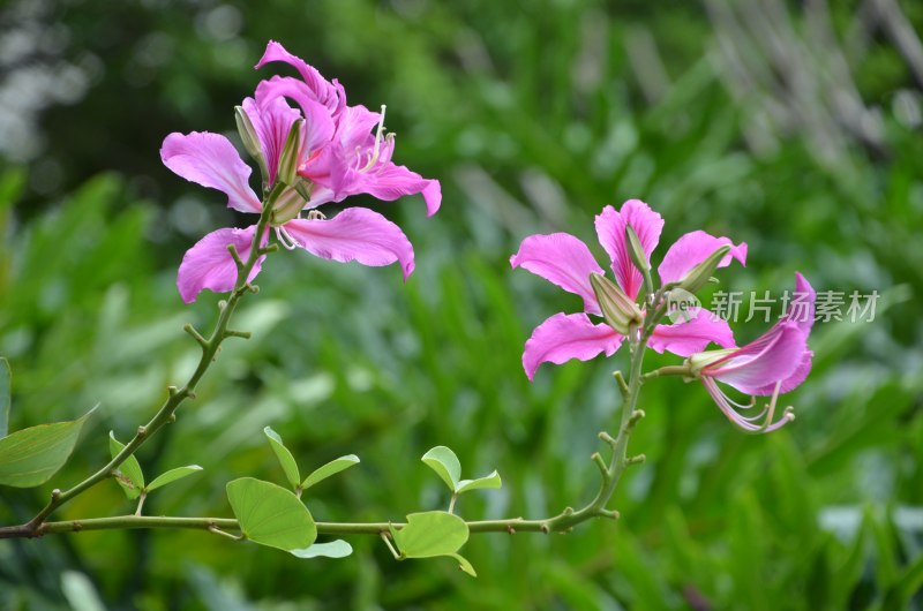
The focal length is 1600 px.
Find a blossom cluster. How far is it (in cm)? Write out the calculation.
Location: (681, 336)
Endpoints: (519, 248), (805, 372)
Size in the image = √((805 - 519)² + (372 - 248)²) = 312 px
True size ≈ 14.2 cm
Depth = focal length × true size / size in the image = 1600 × 14.2 / 312 = 72.8 cm
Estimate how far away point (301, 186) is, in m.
0.695
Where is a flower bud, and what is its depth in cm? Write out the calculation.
Location: (250, 138)
Endpoints: (235, 106), (267, 178)
Size in the image = √((267 - 235)² + (178 - 106)²) = 79 px
True size ≈ 3.4 cm
Depth = focal length × true size / size in the image = 1600 × 3.4 / 79 = 68.9 cm
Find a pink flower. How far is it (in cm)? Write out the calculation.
Location: (320, 171)
Endpoints: (170, 168), (437, 182)
Size in the image = √((437 - 170)² + (182 - 168)²) = 267 px
True size ≈ 11.9 cm
Depth = focal length × true size / size in the image = 1600 × 11.9 / 267 = 71.3 cm
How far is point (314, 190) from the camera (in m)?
0.709
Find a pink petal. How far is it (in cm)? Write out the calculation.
Location: (354, 239)
Endpoints: (283, 226), (412, 249)
Size in the image = √((412 - 283)² + (249 - 226)²) = 131 px
True size ≈ 5.8 cm
Depth = focal length × true size / size in the image = 1600 × 5.8 / 131 = 70.8 cm
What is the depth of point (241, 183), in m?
0.717
